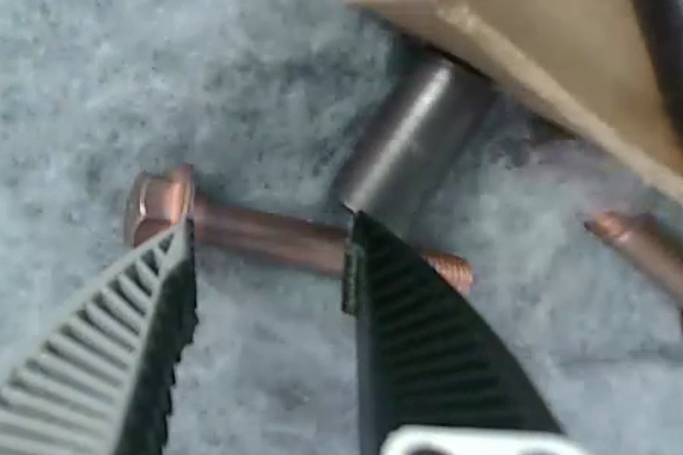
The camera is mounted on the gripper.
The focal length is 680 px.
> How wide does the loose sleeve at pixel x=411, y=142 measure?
About 0.7 inches.
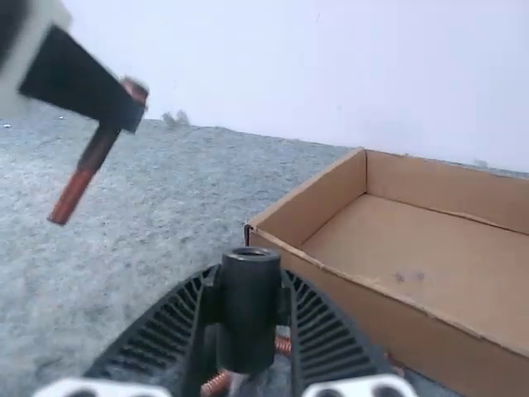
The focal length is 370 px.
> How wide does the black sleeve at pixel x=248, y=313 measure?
About 0.7 inches.
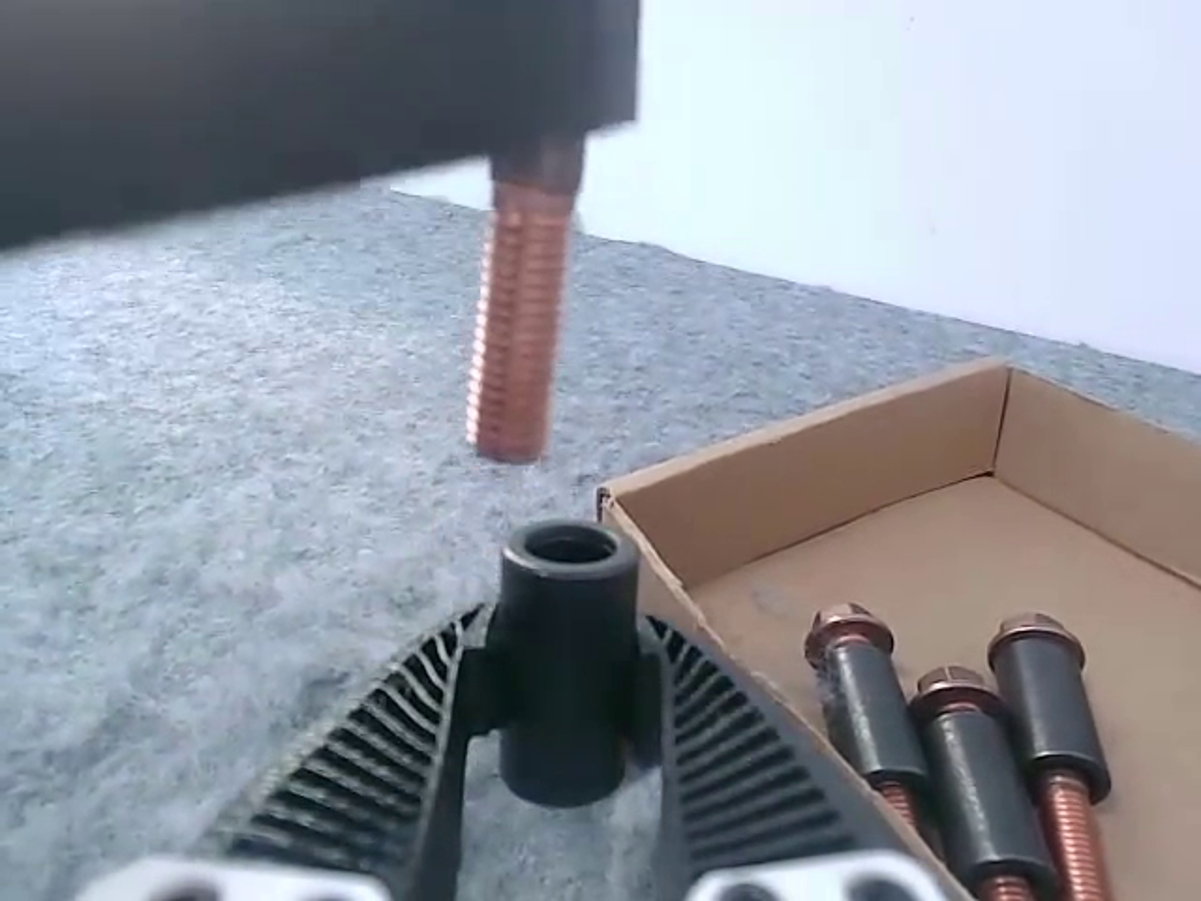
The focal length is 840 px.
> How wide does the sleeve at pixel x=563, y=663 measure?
About 0.7 inches.
